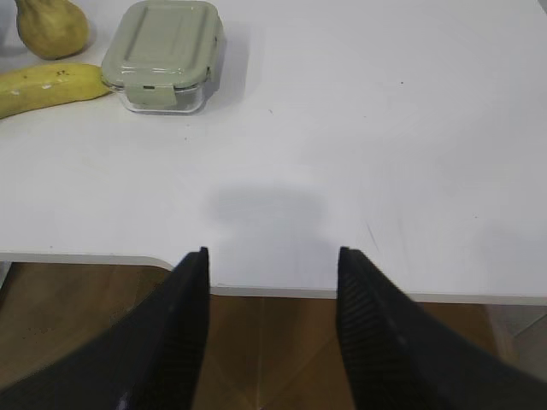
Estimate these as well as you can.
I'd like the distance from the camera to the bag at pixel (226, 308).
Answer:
I can't tell, because I don't see any bag.
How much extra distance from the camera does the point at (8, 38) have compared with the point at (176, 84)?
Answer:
The point at (8, 38) is farther by 4.8in.
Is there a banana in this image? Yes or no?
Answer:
yes
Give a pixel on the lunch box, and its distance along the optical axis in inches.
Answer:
(163, 52), 15.5in
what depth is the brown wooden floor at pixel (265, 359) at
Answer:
Somewhere near 44.2in.
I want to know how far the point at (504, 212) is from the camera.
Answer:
About 14.6in from the camera.
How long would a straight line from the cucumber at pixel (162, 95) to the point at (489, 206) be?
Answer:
I can't see the cucumber here.
